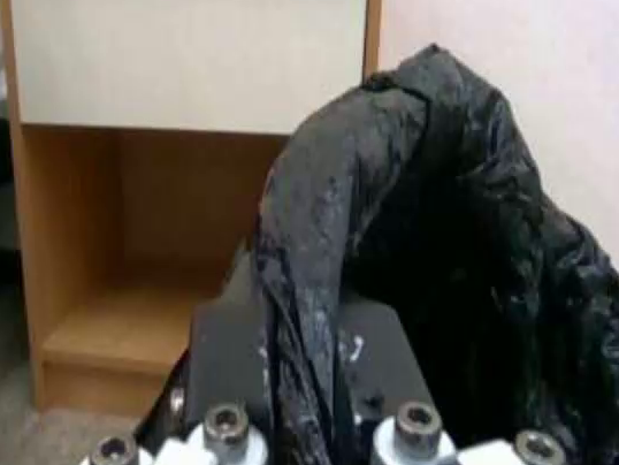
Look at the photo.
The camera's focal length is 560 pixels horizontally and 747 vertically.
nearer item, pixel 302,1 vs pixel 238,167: pixel 302,1
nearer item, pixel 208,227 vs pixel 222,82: pixel 222,82
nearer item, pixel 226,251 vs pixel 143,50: pixel 143,50
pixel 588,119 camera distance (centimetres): 87.3
